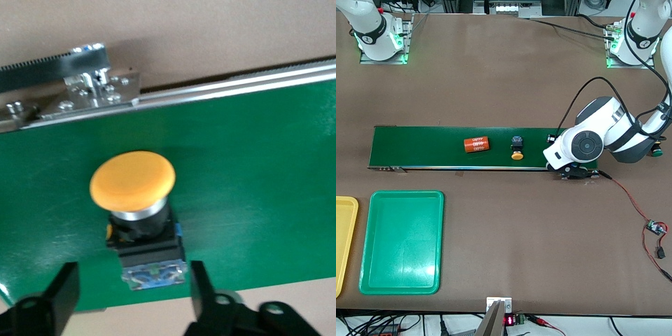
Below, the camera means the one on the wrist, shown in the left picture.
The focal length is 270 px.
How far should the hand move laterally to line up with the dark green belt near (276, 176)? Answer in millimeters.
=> Something like 78 mm to the right.
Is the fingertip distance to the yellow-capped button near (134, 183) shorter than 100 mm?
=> Yes
